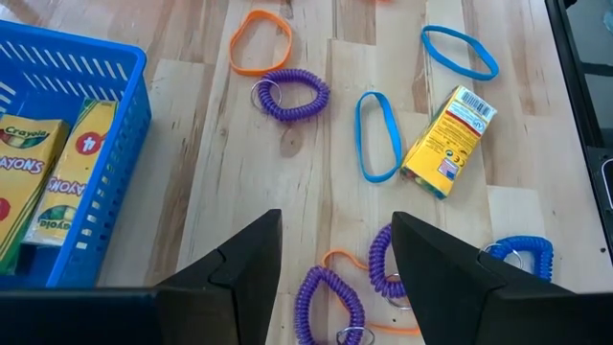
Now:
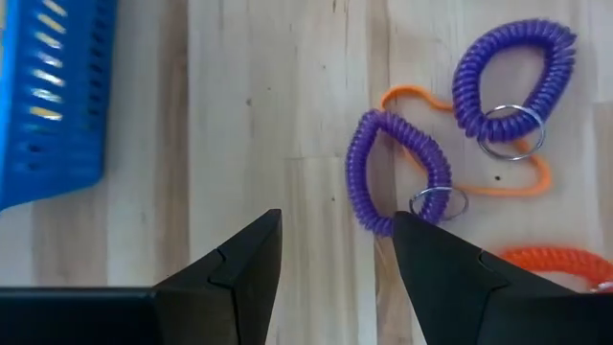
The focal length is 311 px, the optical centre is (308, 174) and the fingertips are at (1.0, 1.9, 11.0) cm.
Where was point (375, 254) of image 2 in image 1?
out of view
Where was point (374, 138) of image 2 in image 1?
[317, 285]
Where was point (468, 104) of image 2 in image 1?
[378, 271]
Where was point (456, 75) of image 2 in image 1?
[371, 248]
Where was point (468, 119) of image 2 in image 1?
[377, 280]
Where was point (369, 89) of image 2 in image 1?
[316, 247]
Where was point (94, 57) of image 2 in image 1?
[116, 194]
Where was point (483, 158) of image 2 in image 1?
[385, 305]
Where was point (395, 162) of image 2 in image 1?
[328, 304]
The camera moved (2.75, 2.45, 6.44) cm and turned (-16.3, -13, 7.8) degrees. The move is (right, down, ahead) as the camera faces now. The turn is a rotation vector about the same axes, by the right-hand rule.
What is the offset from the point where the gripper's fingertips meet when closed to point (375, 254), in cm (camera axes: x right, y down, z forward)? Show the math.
Same point in image 1: out of view, so can't triangulate
Depth ≈ 13.9 cm
Right of the camera = (x - centre x) · depth / focal length = (375 - 308) · 13.9 / 311 = 3.0 cm
Down from the camera = (y - centre y) · depth / focal length = (254 - 174) · 13.9 / 311 = 3.6 cm
From the fingertips = (right, down, depth) - fingertips = (3.0, 3.6, 13.9) - (1.0, 1.9, 11.0) = (2.0, 1.7, 2.9) cm
Between the fingers? no
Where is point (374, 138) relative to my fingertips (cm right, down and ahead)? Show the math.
Same point in image 1: (317, 285)
Lens distortion: small
With the camera's turn undone = (317, 285) rotated by (16.3, 13, -7.8) degrees = (396, 187)
Shift in y = 187 - 138 = 49 px
Pixels from centre = 187 - 174 = 13 px
Depth = (focal length · move down - pixels from centre · move ahead) / shift = (311 · 2.45 - 13 · 6.44) / 49 = (761.95 - 83.72) / 49 = 678.23 / 49 = 13.8 cm
Right of the camera = (x - centre x) · depth / focal length = (374 - 308) · 13.8 / 311 = 2.9 cm
Down from the camera = (y - centre y) · depth / focal length = (138 - 174) · 13.8 / 311 = -1.6 cm
From the fingertips = (right, down, depth) - fingertips = (2.9, -1.6, 13.8) - (1.0, 1.9, 11.0) = (1.9, -3.5, 2.8) cm
Between the fingers? no
